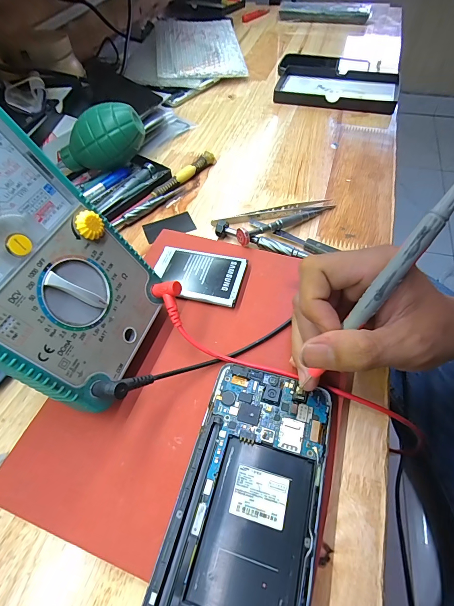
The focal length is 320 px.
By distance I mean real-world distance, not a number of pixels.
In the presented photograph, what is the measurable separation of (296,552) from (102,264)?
0.197 m

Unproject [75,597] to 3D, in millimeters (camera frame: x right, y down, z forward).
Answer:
(-80, 155, 166)

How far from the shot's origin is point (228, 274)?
27.2 centimetres

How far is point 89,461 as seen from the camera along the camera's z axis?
0.648 feet

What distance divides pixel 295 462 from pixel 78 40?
0.859 metres

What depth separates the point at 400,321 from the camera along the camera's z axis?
176 mm

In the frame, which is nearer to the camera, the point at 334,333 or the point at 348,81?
the point at 334,333

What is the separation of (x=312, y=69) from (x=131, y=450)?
62.5cm

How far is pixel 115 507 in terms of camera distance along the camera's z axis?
0.596 ft

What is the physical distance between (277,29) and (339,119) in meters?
0.466

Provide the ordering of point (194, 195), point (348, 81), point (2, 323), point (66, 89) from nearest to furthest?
point (2, 323) → point (194, 195) → point (66, 89) → point (348, 81)

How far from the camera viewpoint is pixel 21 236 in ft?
0.545

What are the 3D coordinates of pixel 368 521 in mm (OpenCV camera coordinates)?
(81, 125, 180)

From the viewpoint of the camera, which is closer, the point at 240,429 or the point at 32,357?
the point at 32,357

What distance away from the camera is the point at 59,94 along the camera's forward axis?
438 millimetres

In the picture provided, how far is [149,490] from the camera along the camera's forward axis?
0.186 meters

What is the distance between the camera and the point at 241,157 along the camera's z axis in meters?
0.407

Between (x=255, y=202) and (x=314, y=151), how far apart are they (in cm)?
12.7

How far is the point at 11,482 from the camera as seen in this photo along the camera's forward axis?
193 millimetres

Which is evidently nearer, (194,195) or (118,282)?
(118,282)

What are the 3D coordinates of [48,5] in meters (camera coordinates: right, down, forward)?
(-0.300, -0.499, 0.530)

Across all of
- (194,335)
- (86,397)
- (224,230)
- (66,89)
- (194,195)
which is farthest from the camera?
(66,89)

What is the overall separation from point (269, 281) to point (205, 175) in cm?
18.9
